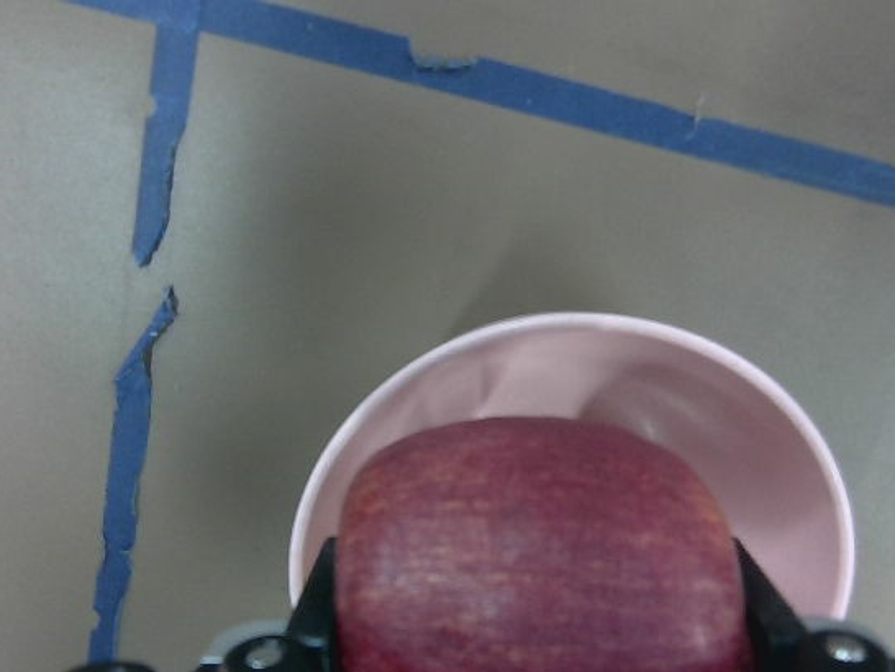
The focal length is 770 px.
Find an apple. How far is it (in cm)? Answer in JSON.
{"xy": [540, 585], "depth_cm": 11.5}
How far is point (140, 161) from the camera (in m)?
0.189
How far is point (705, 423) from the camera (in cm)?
20.2
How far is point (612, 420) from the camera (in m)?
0.202
